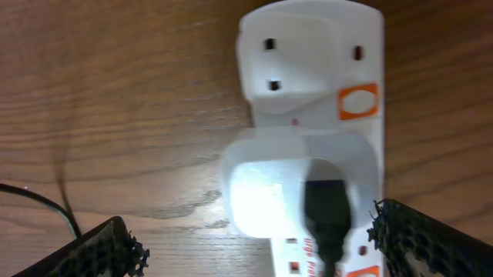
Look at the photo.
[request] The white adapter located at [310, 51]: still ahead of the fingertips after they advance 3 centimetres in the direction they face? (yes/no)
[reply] Yes
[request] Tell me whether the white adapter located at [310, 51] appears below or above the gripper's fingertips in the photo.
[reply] Above
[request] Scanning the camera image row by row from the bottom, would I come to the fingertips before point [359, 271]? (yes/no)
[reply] No
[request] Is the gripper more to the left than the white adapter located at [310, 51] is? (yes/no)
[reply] Yes
